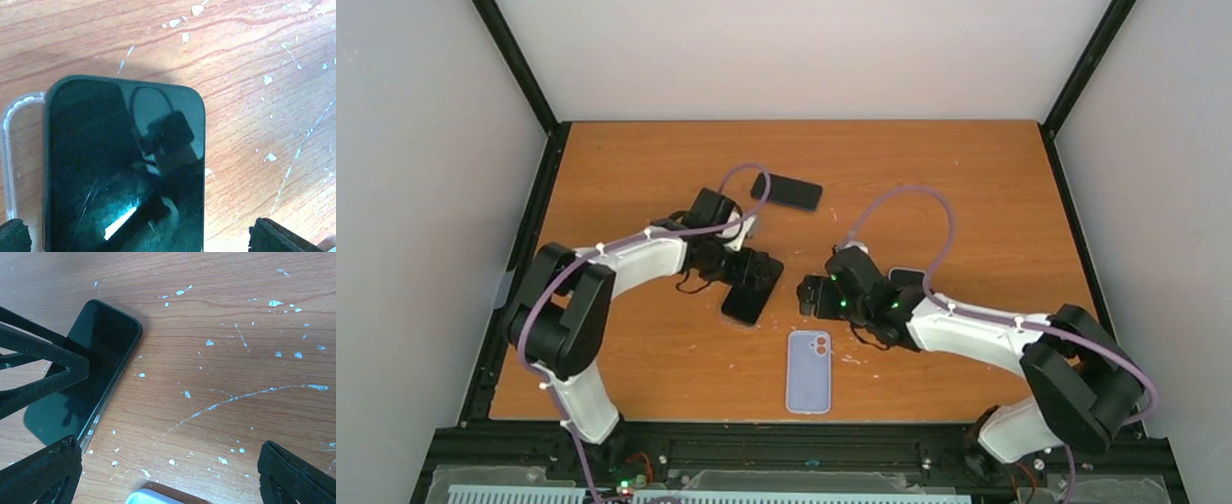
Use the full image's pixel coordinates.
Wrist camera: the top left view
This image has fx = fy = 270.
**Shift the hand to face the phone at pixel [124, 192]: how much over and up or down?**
0.6 cm to the left, then 0.9 cm up

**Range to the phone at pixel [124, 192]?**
10.3 cm

